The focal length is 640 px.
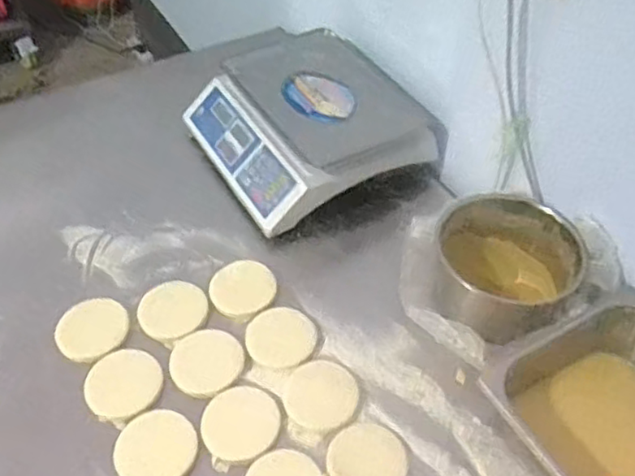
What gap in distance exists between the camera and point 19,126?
1.253 meters

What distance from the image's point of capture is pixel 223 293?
3.088 ft

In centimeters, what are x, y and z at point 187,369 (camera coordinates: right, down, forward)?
(-17.3, 17.6, 85.5)

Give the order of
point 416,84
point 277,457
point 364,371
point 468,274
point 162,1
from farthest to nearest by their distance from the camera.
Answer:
point 162,1
point 416,84
point 468,274
point 364,371
point 277,457

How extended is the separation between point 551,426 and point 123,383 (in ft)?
1.831

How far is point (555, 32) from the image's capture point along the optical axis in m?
0.847

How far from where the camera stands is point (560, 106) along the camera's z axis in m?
0.901

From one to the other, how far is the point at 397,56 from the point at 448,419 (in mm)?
644

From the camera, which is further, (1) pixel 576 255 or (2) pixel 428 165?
(2) pixel 428 165

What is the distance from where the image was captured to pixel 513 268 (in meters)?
0.964

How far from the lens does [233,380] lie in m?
0.848

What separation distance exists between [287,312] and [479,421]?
0.295 metres

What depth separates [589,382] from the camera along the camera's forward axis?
0.845 m

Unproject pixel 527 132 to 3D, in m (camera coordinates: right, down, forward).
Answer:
(0.295, -0.148, 0.903)

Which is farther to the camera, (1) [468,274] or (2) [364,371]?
(1) [468,274]

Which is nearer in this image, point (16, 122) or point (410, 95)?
point (410, 95)

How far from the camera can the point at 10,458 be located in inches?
30.07

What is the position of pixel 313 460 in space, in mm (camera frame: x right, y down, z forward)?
(-4, 269, 776)

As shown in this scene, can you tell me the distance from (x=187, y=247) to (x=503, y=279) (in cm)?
48.9

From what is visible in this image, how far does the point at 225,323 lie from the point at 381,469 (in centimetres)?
29.4

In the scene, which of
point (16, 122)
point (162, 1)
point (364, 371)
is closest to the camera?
point (364, 371)

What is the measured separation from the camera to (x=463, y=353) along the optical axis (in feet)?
2.744

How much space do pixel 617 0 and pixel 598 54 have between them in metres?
0.070
